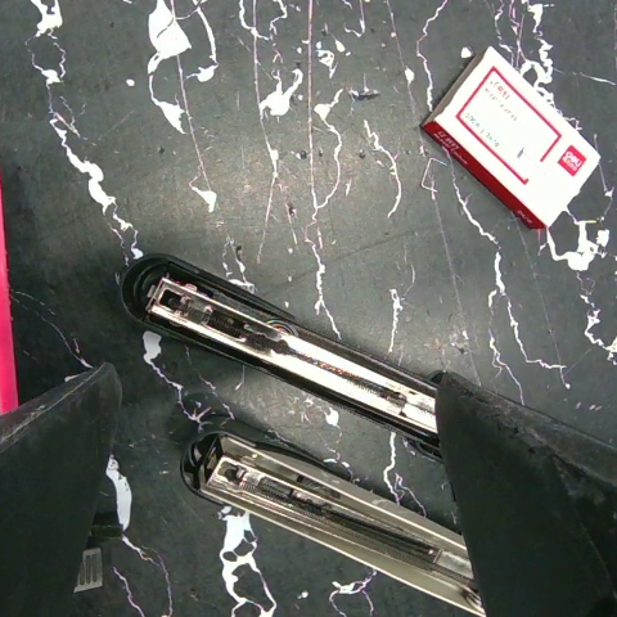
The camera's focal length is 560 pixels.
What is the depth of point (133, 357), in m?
0.221
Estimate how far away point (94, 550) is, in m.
0.226
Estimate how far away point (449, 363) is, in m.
0.245
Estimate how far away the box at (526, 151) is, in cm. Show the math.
True size ≈ 7.0 cm
Endpoints: (454, 85), (574, 195)
Apparent size = sqrt((574 - 454)^2 + (195 - 85)^2) = 163 px
Depth = focal length * true size / apparent size = 560 * 7.0 / 163 = 24.0 cm
